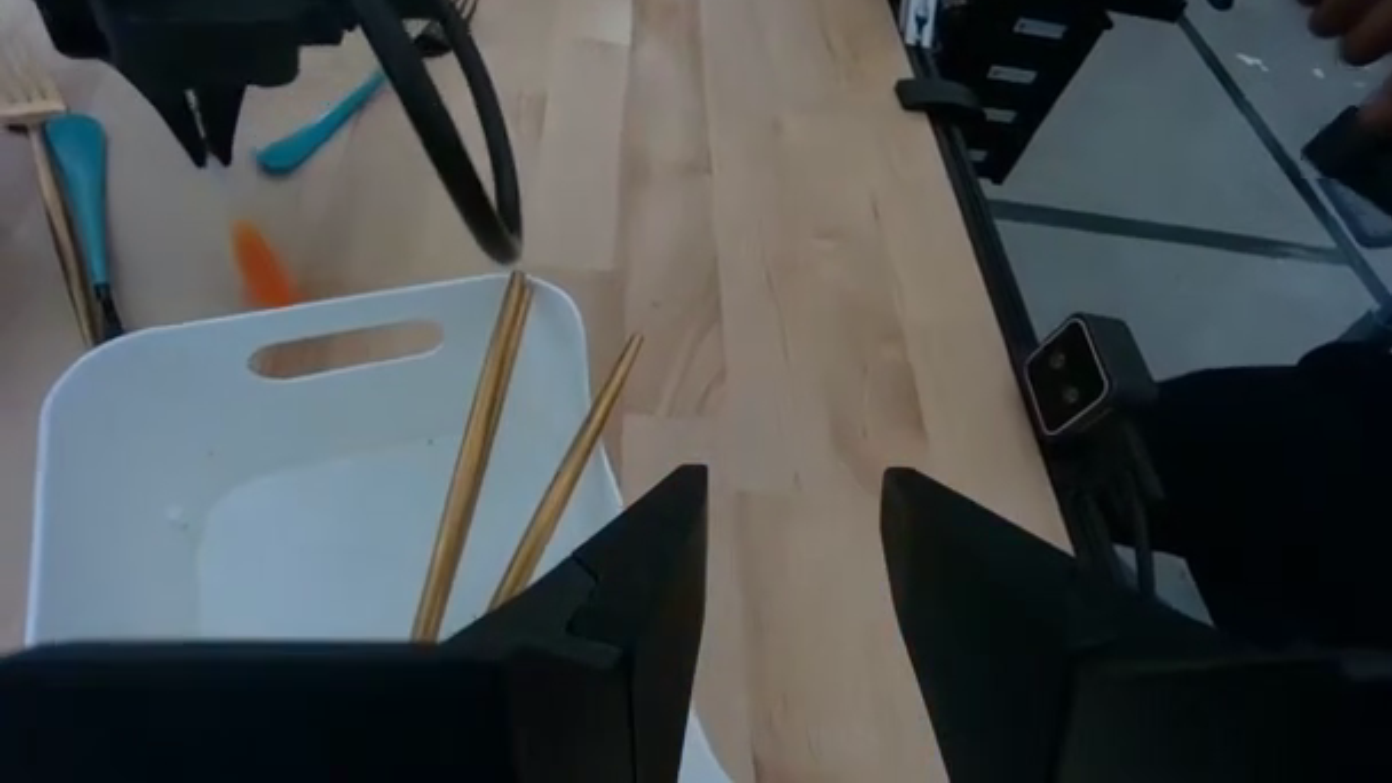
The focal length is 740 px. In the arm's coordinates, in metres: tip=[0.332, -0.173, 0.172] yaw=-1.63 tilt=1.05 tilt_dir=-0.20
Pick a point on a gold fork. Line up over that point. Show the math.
Gold fork: pixel (42, 104)
Going straight down, the gripper lands at: (642, 768)
Gap right in the image ≈ -0.300 m
Gap up in the image ≈ 0.255 m
Image right, in the arm's axes = (cos(yaw), sin(yaw)) = (cos(-1.63), sin(-1.63)) = (-0.059, -0.998)
Image up, in the arm's axes = (-sin(yaw), cos(yaw)) = (0.998, -0.059)
Move = gap right × image right + gap up × image up = -0.300 × (-0.059, -0.998) + 0.255 × (0.998, -0.059) = (0.272, 0.284) m
New position = tip + move = (0.332, -0.173) + (0.272, 0.284) = (0.604, 0.111) m
Distance to move = √(0.272² + 0.284²) = 0.393 m
Already lined up (within 0.02 m)? 0.393 ≥ 0.02, so no
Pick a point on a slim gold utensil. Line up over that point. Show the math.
Slim gold utensil: pixel (587, 436)
Going straight down, the gripper lands at: (642, 768)
Gap right in the image ≈ -0.034 m
Gap up in the image ≈ 0.080 m
Image right, in the arm's axes = (cos(yaw), sin(yaw)) = (cos(-1.63), sin(-1.63)) = (-0.059, -0.998)
Image up, in the arm's axes = (-sin(yaw), cos(yaw)) = (0.998, -0.059)
Move = gap right × image right + gap up × image up = -0.034 × (-0.059, -0.998) + 0.080 × (0.998, -0.059) = (0.082, 0.029) m
New position = tip + move = (0.332, -0.173) + (0.082, 0.029) = (0.414, -0.144) m
Distance to move = √(0.082² + 0.029²) = 0.087 m
Already lined up (within 0.02 m)? 0.087 ≥ 0.02, so no
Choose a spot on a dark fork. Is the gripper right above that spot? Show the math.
Dark fork: pixel (282, 154)
Going straight down, the gripper lands at: (642, 768)
Gap right in the image ≈ -0.196 m
Gap up in the image ≈ 0.249 m
Image right, in the arm's axes = (cos(yaw), sin(yaw)) = (cos(-1.63), sin(-1.63)) = (-0.059, -0.998)
Image up, in the arm's axes = (-sin(yaw), cos(yaw)) = (0.998, -0.059)
Move = gap right × image right + gap up × image up = -0.196 × (-0.059, -0.998) + 0.249 × (0.998, -0.059) = (0.260, 0.181) m
New position = tip + move = (0.332, -0.173) + (0.260, 0.181) = (0.592, 0.008) m
Distance to move = √(0.260² + 0.181²) = 0.317 m
Lined up (within 0.02 m)? 0.317 ≥ 0.02, so no
